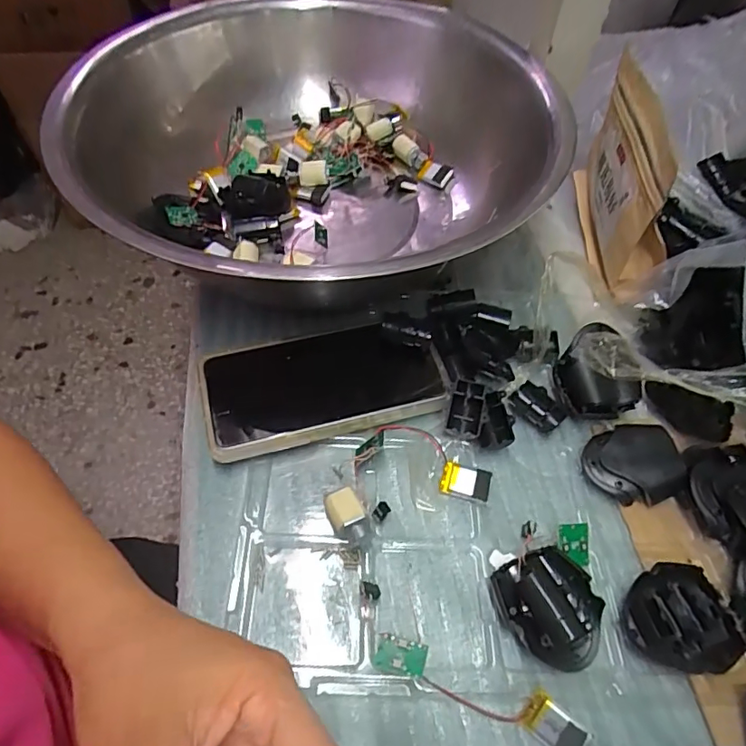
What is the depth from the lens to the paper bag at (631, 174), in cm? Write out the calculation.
Edge pixels: (637, 65), (609, 291)
Real size parallel to the image plane ≈ 17.9 cm
Apparent size = √((637 - 609)² + (291 - 65)²) = 228 px
Focal length ≈ 510 px
Depth = focal length · real size / apparent size = 510 · 17.9 / 228 = 40.0 cm
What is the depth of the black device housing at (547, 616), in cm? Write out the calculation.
Edge pixels: (503, 564), (592, 662)
Real size parallel to the image plane ≈ 7.2 cm
Apparent size = √((592 - 503)² + (662 - 564)²) = 132 px
Depth = focal length · real size / apparent size = 510 · 7.2 / 132 = 27.8 cm
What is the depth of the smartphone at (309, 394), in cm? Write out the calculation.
Edge pixels: (204, 413), (434, 360)
Real size parallel to the image plane ≈ 16.4 cm
Apparent size = √((434 - 204)² + (413 - 360)²) = 236 px
Depth = focal length · real size / apparent size = 510 · 16.4 / 236 = 35.4 cm
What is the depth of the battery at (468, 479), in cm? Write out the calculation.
Edge pixels: (440, 475), (489, 488)
Real size parallel to the image plane ≈ 3.2 cm
Apparent size = √((489 - 440)² + (488 - 475)²) = 51 px
Depth = focal length · real size / apparent size = 510 · 3.2 / 51 = 32.0 cm
